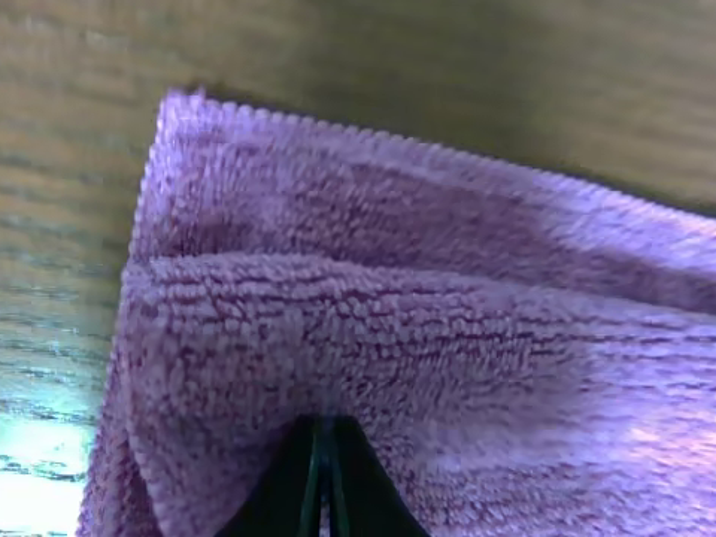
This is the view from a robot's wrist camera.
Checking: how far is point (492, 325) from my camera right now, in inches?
Point (492, 325) has a depth from the camera of 3.9 inches.
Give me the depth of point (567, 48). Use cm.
In camera coordinates, point (567, 48) has a depth of 11.2 centimeters.
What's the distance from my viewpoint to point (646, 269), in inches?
In camera coordinates, point (646, 269) has a depth of 4.5 inches.
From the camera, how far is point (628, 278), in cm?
Point (628, 278) is at a depth of 11.3 centimeters.
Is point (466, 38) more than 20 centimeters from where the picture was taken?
No.
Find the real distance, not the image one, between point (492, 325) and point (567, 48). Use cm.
A straight line from point (492, 325) to point (567, 48) would be 6.5 centimeters long.
